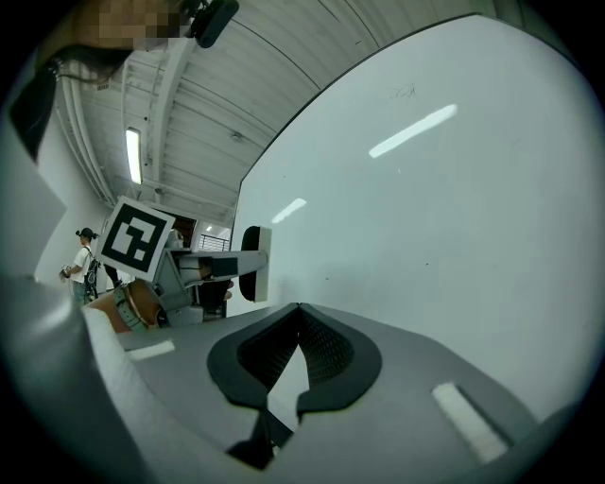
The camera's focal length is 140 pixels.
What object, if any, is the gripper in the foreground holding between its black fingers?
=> The gripper in the foreground is not visibly holding any object.
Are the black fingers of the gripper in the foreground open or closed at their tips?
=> The gripper is closed, with its fingertips meeting.
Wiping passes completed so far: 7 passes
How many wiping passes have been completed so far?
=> So far, 7 passes have been completed.
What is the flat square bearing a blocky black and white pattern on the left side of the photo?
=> It is a fiducial marker.
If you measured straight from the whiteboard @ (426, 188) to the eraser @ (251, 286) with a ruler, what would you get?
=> Around 24.7 centimetres, point to point.
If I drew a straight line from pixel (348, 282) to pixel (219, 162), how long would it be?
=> Approximately 231.6 centimetres.
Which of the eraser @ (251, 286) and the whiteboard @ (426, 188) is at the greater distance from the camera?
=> The eraser is more distant.
